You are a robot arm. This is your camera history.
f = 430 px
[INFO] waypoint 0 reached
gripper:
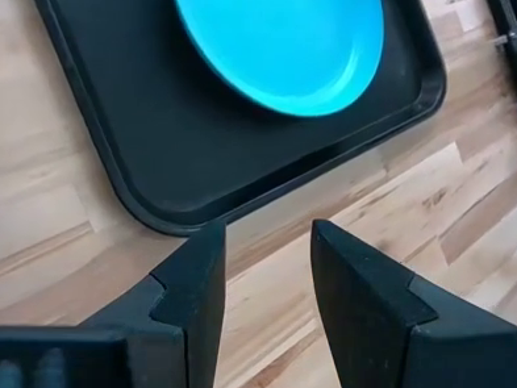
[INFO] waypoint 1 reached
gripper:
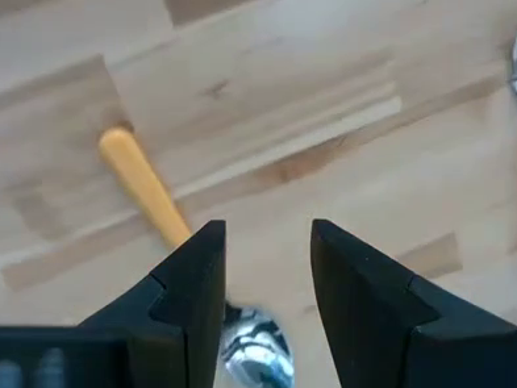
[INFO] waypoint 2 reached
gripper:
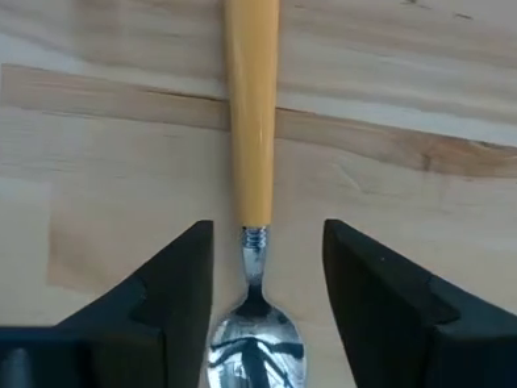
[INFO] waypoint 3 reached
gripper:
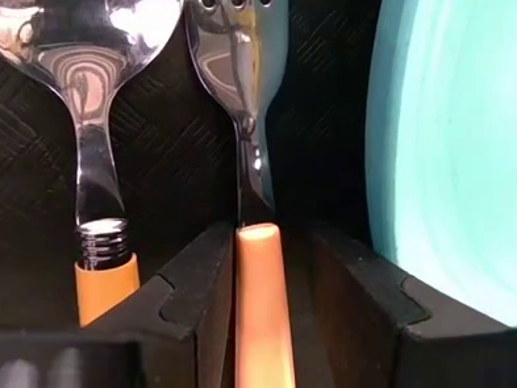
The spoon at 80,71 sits 0.061 m from the gripper's fingertips.
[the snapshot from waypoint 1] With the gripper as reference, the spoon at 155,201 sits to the left.
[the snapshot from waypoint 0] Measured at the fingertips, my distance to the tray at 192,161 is 0.277 m.
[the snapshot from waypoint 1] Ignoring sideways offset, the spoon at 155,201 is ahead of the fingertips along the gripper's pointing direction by 0.123 m.
